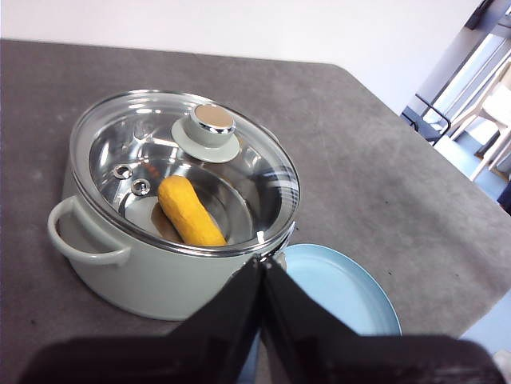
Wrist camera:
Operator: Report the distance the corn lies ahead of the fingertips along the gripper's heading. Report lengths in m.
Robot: Close to 0.26 meters.
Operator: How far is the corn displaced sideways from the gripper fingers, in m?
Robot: Probably 0.08 meters left.
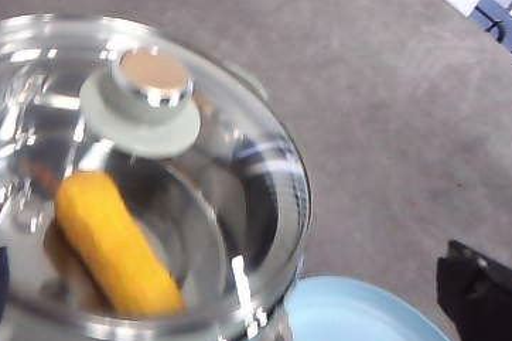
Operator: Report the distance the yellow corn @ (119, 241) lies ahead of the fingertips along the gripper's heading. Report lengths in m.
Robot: Close to 0.24 meters.
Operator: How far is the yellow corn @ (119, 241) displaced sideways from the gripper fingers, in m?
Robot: Probably 0.07 meters left.
